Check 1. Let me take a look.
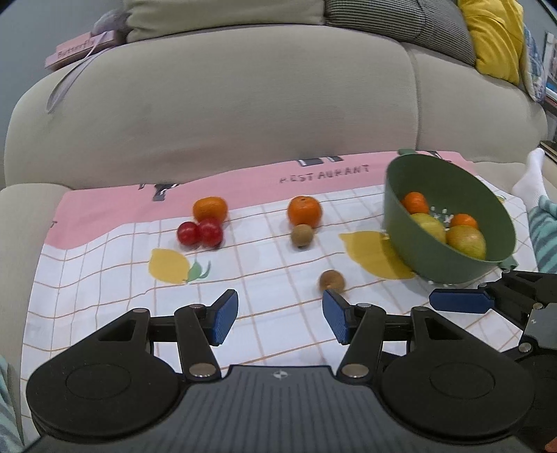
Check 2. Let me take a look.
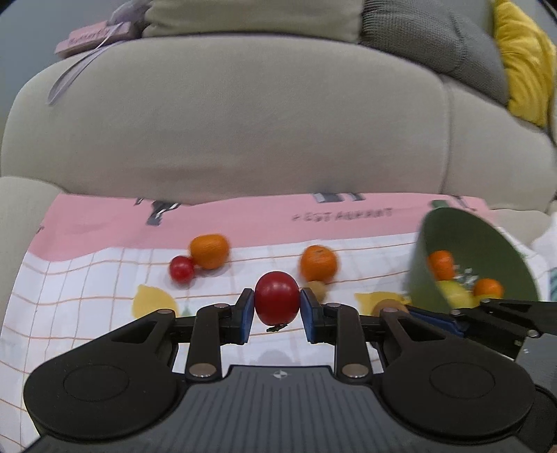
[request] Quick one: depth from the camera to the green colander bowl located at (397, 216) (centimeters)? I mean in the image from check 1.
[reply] ~25.4 cm
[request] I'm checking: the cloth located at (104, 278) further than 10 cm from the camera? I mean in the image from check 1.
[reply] yes
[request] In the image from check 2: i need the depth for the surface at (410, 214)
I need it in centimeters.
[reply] ~39.6 cm
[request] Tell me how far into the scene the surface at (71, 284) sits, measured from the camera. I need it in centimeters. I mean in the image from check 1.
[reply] ~26.9 cm
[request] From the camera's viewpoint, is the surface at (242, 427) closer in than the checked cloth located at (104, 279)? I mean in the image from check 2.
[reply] yes
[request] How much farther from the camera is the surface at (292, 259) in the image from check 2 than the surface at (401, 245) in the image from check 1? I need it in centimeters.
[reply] 4.1 cm
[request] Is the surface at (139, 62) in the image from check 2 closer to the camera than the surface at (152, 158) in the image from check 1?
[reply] yes
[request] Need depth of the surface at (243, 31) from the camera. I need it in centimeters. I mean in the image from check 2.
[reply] ~34.8 cm
